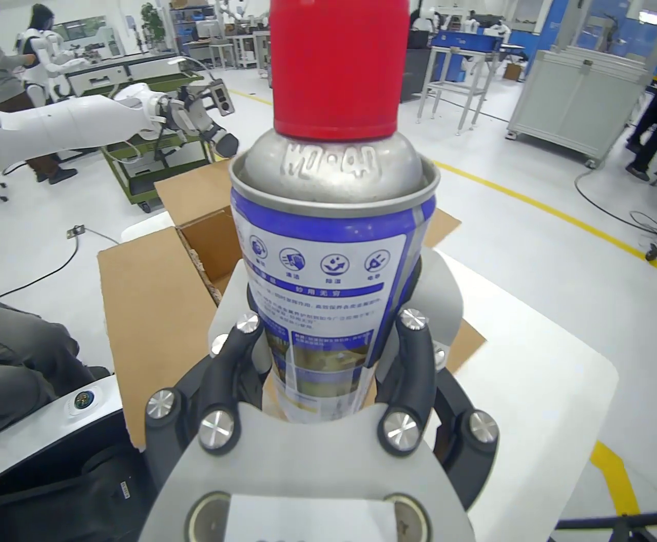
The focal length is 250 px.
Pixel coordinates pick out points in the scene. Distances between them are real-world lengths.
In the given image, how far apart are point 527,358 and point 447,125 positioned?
12.035 ft

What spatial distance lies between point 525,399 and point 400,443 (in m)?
0.460

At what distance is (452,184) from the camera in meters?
2.127

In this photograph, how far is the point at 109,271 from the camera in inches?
13.06

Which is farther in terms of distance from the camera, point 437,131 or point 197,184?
point 437,131

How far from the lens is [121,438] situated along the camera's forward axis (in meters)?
0.593

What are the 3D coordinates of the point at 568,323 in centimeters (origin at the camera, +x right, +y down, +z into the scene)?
(125.7, 30.9, 117.7)

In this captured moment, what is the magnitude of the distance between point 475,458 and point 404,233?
0.062 metres

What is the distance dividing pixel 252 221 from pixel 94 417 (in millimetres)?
809

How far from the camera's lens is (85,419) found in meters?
0.533

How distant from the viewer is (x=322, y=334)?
82 mm

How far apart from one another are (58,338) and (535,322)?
1.193 m

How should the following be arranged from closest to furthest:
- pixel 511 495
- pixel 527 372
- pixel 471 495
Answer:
pixel 471 495
pixel 511 495
pixel 527 372

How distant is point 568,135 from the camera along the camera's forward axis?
2.346m

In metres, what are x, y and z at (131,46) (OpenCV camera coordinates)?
(-3.316, -3.728, 3.755)

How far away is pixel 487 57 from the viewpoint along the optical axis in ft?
8.282

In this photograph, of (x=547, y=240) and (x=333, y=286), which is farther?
(x=547, y=240)

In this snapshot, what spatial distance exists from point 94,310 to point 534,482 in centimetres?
161.1

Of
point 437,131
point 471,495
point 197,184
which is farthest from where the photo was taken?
point 437,131

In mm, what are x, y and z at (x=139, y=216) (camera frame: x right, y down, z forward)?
(-1272, -324, 1626)

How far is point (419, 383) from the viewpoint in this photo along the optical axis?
0.068m

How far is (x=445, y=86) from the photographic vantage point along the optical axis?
3.313 m

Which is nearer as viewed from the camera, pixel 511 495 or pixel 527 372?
pixel 511 495
